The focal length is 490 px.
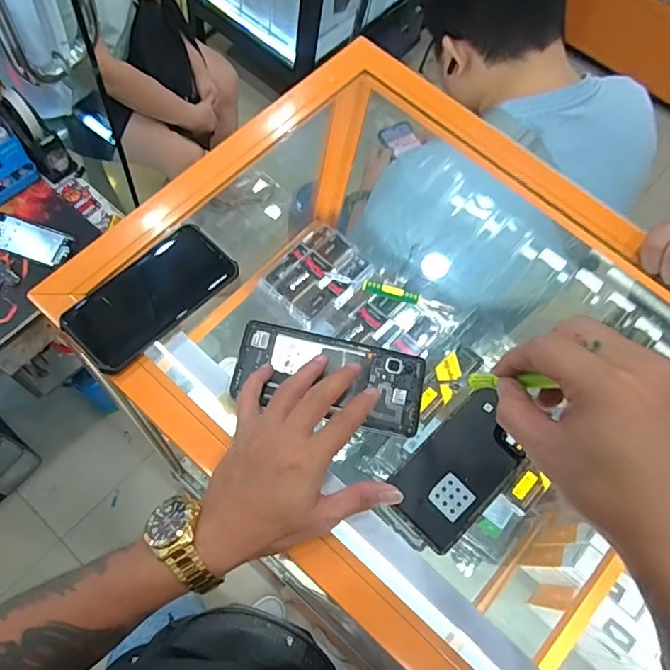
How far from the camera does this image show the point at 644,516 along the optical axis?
0.24m

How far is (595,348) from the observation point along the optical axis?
0.28 meters

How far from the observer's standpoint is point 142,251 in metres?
0.44

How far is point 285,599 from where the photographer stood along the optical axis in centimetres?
124.2

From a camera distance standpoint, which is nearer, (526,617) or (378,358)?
(378,358)

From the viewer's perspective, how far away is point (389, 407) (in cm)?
40.8

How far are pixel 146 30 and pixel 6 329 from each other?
0.86m

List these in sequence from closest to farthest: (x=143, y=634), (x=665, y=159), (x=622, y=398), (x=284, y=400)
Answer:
(x=622, y=398)
(x=284, y=400)
(x=143, y=634)
(x=665, y=159)

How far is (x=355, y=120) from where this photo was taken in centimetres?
66.6

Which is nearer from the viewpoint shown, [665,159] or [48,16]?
[48,16]

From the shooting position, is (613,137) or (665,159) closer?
(613,137)

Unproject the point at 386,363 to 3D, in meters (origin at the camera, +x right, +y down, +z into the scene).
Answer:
(0.041, 0.028, 0.426)

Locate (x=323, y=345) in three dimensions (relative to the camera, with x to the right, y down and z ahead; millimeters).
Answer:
(-12, 13, 422)

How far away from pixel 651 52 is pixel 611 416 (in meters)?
2.44

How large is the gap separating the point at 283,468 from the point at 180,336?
0.544 ft

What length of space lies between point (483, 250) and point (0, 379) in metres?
1.41

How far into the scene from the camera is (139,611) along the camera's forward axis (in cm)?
29.8

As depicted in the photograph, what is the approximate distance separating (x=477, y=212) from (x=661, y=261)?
38.7 cm

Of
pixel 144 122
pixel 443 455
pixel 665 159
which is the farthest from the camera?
pixel 665 159

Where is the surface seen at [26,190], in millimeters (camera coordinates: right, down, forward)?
(-581, -266, 891)

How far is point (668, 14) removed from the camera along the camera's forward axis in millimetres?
2126

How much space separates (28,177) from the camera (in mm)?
899

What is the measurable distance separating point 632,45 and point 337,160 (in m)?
2.04
